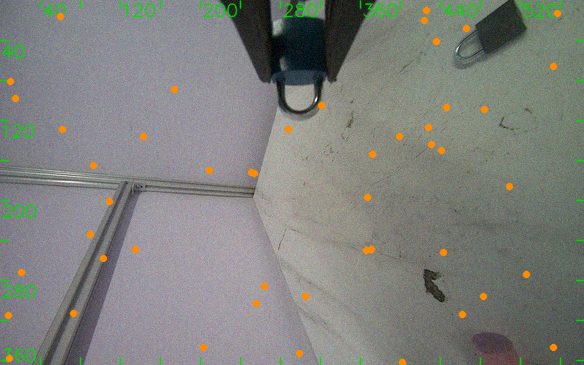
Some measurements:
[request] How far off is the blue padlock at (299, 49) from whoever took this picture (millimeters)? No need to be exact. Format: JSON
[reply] {"estimate_mm": 74}
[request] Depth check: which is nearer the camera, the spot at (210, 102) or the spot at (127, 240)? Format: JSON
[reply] {"estimate": "spot at (127, 240)"}
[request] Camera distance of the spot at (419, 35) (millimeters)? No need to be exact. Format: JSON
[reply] {"estimate_mm": 266}
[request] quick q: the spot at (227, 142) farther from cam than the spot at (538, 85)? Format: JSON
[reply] {"estimate": true}
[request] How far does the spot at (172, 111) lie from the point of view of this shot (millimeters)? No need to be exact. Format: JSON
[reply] {"estimate_mm": 599}
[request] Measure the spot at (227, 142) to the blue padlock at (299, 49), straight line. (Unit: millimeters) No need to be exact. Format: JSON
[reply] {"estimate_mm": 684}
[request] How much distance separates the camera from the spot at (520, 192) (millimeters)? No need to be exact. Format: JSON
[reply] {"estimate_mm": 176}
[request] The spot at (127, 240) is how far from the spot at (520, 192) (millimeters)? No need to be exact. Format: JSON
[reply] {"estimate_mm": 683}
